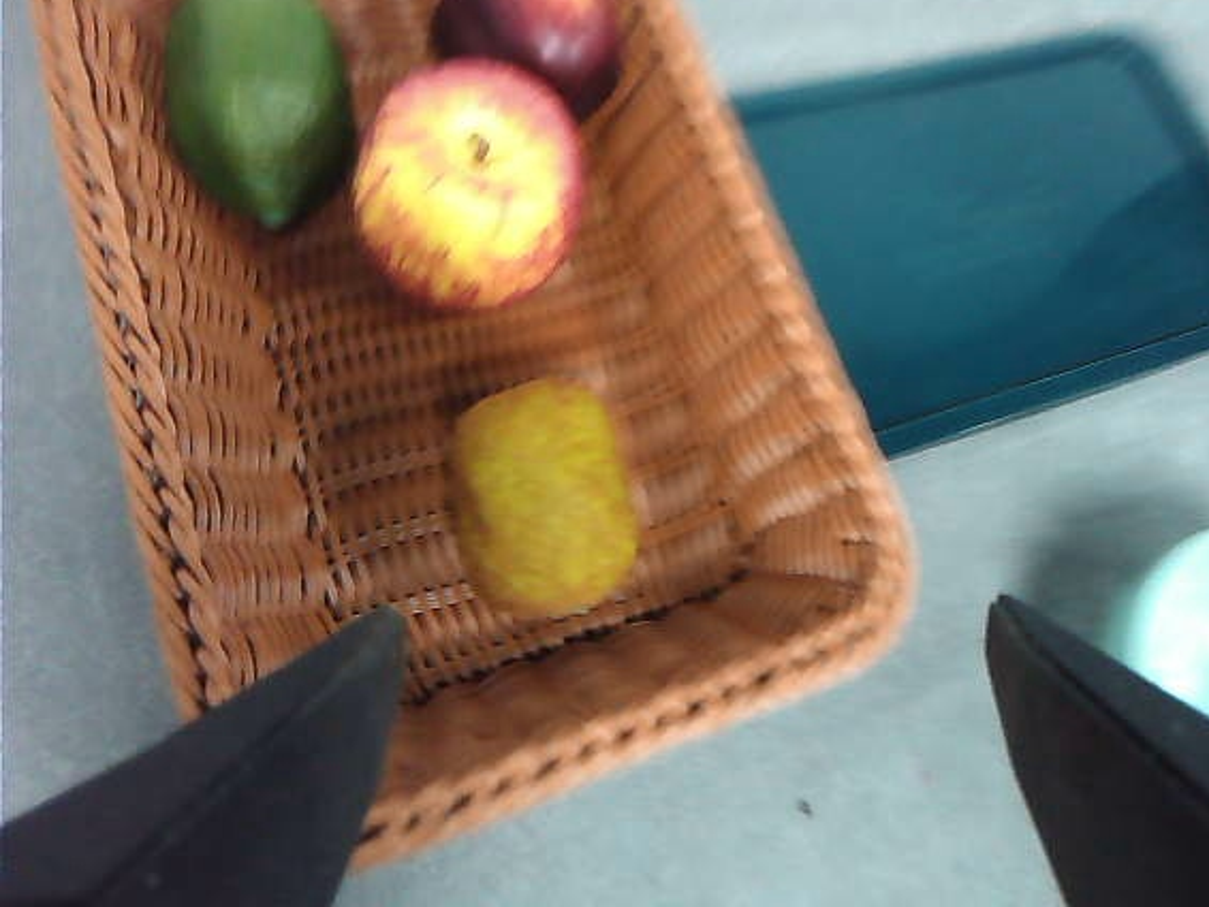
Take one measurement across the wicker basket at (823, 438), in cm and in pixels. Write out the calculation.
Actual size ~ 20.0 cm
Edge pixels: (115, 433), (759, 179)
Size in pixels = sqrt((759 - 115)**2 + (433 - 179)**2) = 692 px
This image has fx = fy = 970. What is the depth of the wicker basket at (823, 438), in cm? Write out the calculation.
Distance = focal length * actual size / size in pixels = 970 * 20.0 / 692 = 28.0 cm
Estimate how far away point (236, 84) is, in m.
0.288
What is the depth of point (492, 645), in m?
0.301
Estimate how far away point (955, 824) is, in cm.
32.4
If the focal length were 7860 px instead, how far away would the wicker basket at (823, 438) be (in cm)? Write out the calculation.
Distance = focal length * actual size / size in pixels = 7860 * 20.0 / 692 = 227.2 cm
